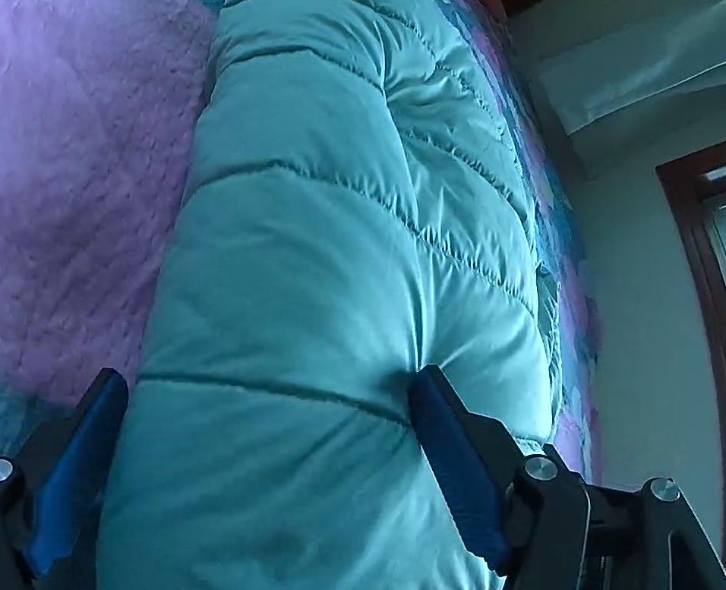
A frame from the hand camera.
* **farther from viewpoint the surface at (470, 94) vs the surface at (74, 569):** The surface at (470, 94).
* **true distance the surface at (74, 569) to the surface at (362, 228):** 4.6 in.
* **the surface at (134, 528) z-depth:** 3.2 in.
* **camera-to-surface at (57, 443) distance:** 2.8 in.
